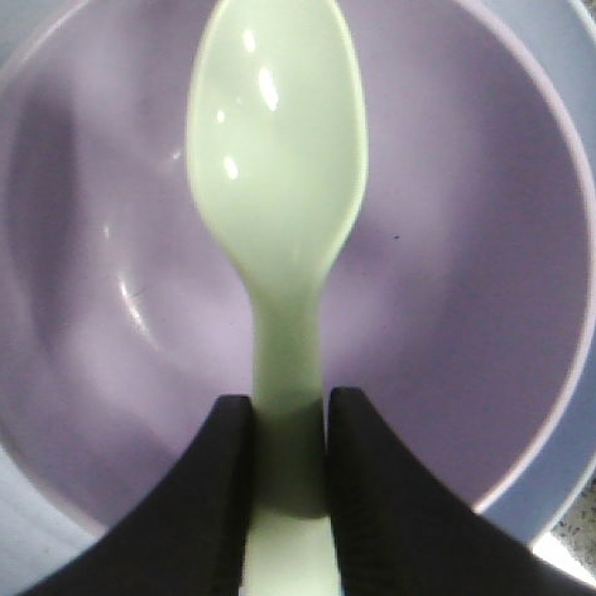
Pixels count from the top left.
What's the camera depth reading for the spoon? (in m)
approximately 0.118 metres

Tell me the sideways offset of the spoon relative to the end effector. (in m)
0.002 metres to the left

